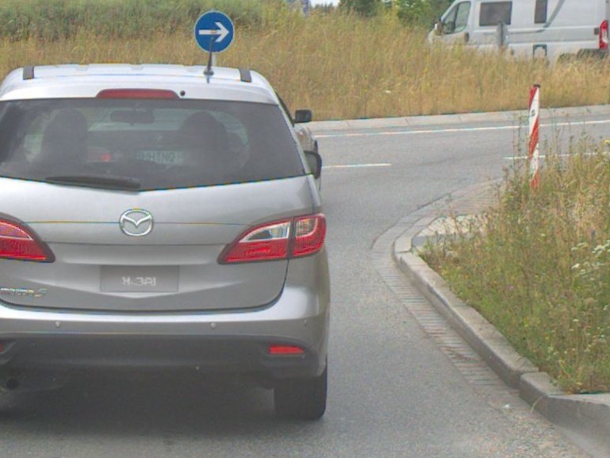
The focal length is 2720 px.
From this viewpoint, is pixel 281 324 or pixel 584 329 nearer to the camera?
pixel 281 324

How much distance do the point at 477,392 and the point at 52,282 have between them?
3.02 metres

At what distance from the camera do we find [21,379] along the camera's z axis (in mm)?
11520

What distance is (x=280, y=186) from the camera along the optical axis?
11461 mm

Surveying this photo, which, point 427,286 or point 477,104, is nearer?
point 427,286

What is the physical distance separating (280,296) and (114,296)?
700mm

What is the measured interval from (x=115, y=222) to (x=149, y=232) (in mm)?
153

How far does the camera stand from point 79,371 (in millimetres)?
11327

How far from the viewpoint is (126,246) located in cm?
1138

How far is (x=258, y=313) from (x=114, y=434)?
34.0 inches

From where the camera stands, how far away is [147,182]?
11.4 metres

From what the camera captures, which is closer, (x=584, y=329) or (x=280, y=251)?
(x=280, y=251)

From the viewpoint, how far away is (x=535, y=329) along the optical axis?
580 inches

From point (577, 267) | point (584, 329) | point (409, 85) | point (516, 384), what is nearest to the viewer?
point (584, 329)

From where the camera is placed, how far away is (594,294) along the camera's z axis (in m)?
14.9

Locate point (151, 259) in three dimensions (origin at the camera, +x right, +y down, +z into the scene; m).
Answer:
(-0.64, 0.13, 11.40)

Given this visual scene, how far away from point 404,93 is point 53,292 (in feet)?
93.7

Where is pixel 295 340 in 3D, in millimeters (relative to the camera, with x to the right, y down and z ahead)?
(-41, 467, 11472)

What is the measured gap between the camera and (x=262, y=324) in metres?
11.4

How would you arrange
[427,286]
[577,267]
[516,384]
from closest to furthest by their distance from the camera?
1. [516,384]
2. [577,267]
3. [427,286]

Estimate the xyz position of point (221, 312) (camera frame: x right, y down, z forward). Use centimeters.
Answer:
(-35, 35, 1143)

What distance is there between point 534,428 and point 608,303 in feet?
6.30

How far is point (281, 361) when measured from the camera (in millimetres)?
11451
